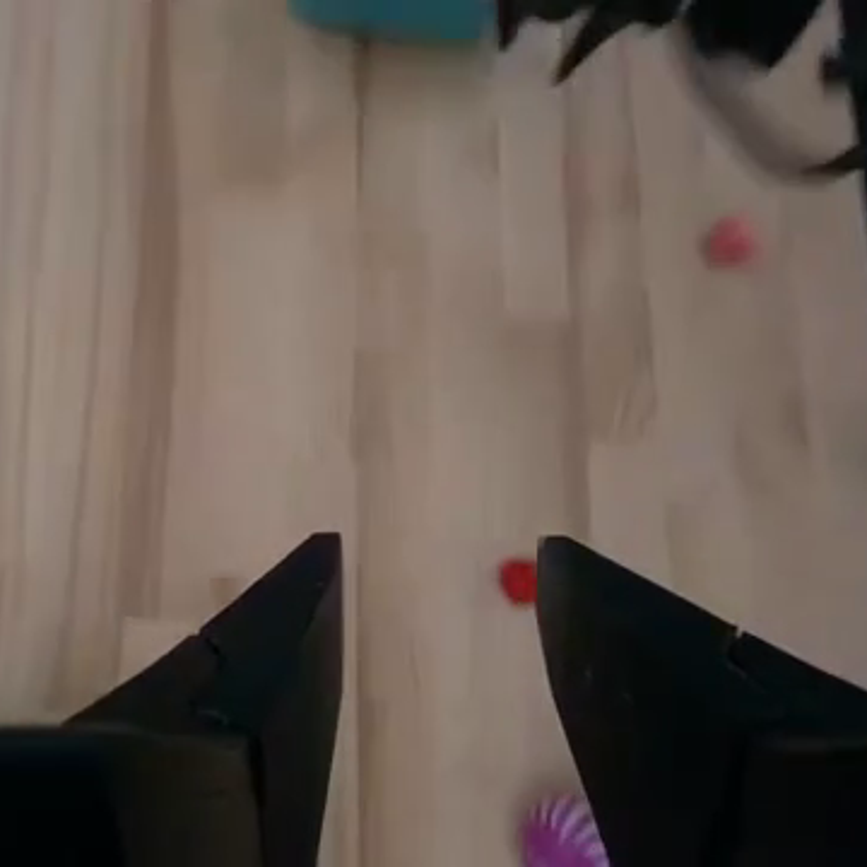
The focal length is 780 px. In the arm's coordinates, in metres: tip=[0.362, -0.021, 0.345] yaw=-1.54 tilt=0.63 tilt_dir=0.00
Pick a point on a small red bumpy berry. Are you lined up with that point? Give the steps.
Small red bumpy berry: at (516, 574)
Going straight down, the gripper lands at: (374, 643)
Error right in the image ≈ 0.082 m
Error up in the image ≈ 0.038 m
Image right, in the arm's axes = (cos(yaw), sin(yaw)) = (cos(-1.54), sin(-1.54)) = (0.031, -1.000)
Image up, in the arm's axes = (-sin(yaw), cos(yaw)) = (1.000, 0.031)
Move = error right × image right + error up × image up = 0.082 × (0.031, -1.000) + 0.038 × (1.000, 0.031) = (0.041, -0.081) m
Goal = tip + move = (0.362, -0.021) + (0.041, -0.081) = (0.403, -0.102) m
Distance to move = √(0.041² + (-0.081)²) = 0.091 m
Lined up (within 0.02 m)? 0.091 ≥ 0.02, so no
